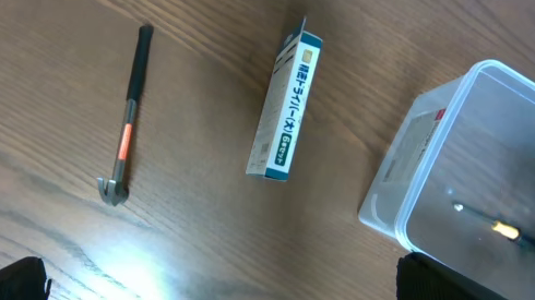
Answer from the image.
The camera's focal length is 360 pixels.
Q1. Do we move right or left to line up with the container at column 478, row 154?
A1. right

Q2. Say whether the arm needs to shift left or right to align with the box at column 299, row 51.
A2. right

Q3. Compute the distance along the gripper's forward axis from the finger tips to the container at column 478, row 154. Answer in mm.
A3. 291 mm

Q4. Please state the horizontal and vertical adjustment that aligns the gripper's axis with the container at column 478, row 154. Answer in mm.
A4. right by 296 mm, down by 116 mm

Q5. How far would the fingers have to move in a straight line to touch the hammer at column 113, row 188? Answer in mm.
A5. 234 mm

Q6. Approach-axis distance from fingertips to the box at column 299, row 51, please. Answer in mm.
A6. 247 mm

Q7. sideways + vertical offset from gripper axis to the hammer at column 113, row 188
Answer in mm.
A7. left by 96 mm, down by 97 mm

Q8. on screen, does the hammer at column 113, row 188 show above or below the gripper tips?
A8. above

